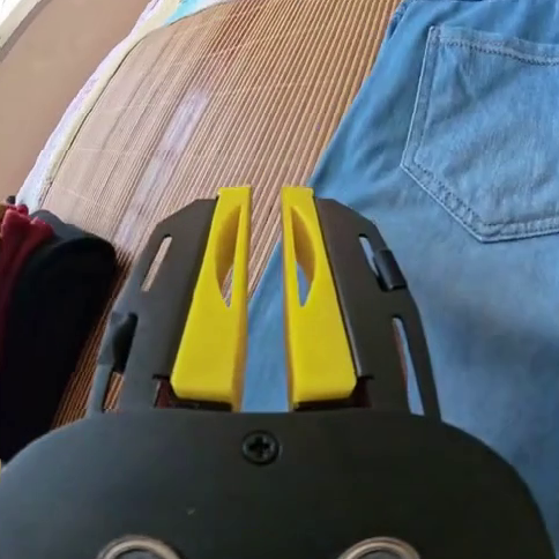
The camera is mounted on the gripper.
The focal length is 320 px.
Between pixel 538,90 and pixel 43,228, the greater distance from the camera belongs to pixel 43,228.
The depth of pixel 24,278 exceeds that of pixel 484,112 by 10.1 centimetres.
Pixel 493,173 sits 21.2 centimetres from the camera.
